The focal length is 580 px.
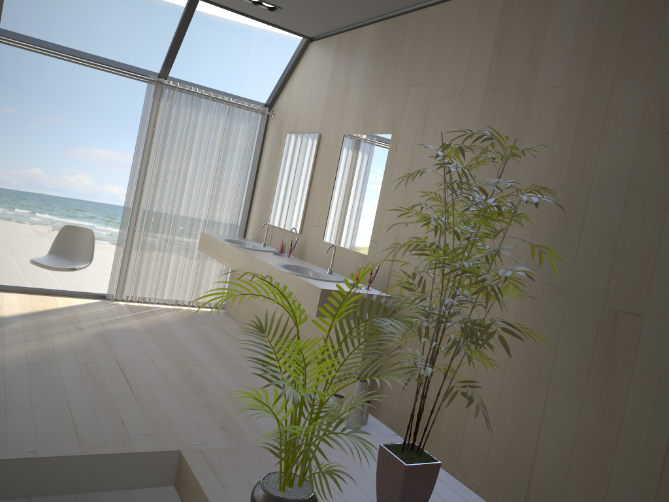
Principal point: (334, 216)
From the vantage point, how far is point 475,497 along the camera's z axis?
287 centimetres

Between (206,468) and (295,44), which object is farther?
(295,44)

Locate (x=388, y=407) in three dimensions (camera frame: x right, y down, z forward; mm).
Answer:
(336, 1191, 3604)

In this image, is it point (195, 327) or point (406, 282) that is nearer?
point (406, 282)

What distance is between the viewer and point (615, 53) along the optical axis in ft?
8.67

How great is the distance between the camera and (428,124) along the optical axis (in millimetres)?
3710

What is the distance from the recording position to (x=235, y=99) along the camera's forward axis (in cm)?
576

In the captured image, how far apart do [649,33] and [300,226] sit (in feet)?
10.1

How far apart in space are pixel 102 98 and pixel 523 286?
45.6ft

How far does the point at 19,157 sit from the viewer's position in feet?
45.6

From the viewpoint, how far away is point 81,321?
453 cm

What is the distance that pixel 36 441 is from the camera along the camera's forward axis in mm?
2560

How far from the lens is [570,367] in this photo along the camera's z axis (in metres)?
2.58

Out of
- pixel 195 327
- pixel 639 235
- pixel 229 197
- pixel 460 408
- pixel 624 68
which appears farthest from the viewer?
pixel 229 197

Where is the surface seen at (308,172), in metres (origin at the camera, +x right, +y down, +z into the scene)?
(-0.22, -0.37, 4.96)

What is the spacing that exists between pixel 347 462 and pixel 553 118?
2.03 m

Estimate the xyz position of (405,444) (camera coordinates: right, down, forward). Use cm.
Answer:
(31, 100, 254)

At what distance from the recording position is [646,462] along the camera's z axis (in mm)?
2239

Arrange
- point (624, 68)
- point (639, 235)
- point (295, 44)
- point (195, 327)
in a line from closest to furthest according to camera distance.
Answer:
point (639, 235)
point (624, 68)
point (195, 327)
point (295, 44)

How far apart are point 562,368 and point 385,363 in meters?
1.31

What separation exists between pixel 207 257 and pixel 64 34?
10955 millimetres

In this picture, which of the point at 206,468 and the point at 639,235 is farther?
the point at 206,468

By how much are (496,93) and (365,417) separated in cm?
206
